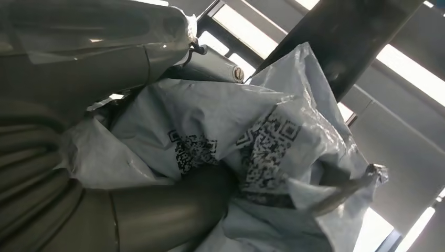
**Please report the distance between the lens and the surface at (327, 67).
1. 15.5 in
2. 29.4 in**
1

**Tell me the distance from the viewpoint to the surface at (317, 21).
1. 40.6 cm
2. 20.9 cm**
1

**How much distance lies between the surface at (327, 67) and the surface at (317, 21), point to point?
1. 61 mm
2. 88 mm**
2

